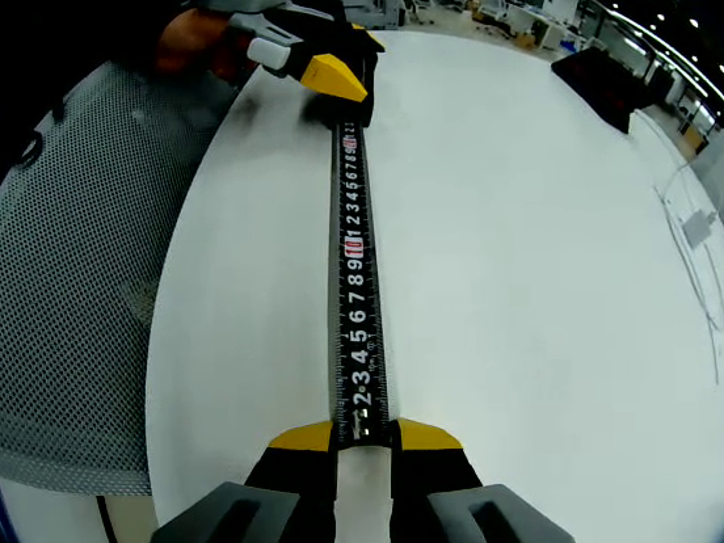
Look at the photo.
Nearer to camera: the surface at x=468, y=206, or the blade seen at x=356, y=278?
Answer:
blade seen at x=356, y=278
closest to cam between the surface at x=390, y=177 and the surface at x=234, y=369?
Answer:
surface at x=234, y=369
Could you figure out which of the surface at x=171, y=339 and the surface at x=529, y=165 is farther away?
Answer:
surface at x=529, y=165
How far is the surface at x=244, y=314 from me, looking through this camera in mm? Number only.
Answer:
149
What's the camera's distance to the surface at x=429, y=67 in mm? Number only.
Answer:
295
